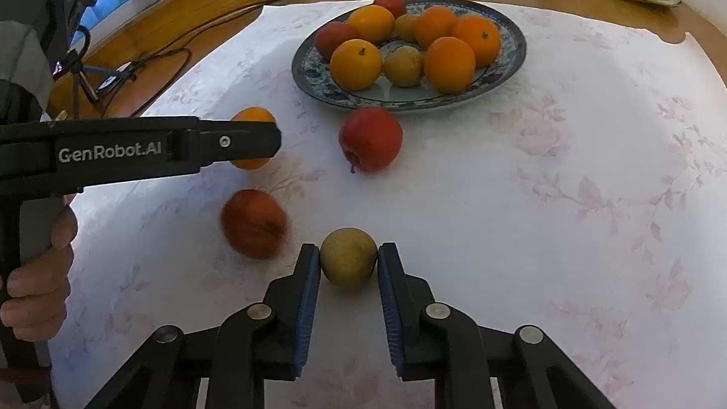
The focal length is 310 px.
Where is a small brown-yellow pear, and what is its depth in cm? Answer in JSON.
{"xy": [348, 259], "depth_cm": 11.0}
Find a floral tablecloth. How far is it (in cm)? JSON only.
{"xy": [552, 213], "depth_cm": 12.1}
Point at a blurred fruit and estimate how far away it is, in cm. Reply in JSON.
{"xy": [255, 223], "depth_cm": 12.9}
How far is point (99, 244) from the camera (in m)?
0.182
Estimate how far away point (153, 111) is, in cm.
29.4
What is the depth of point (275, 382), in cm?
10.4
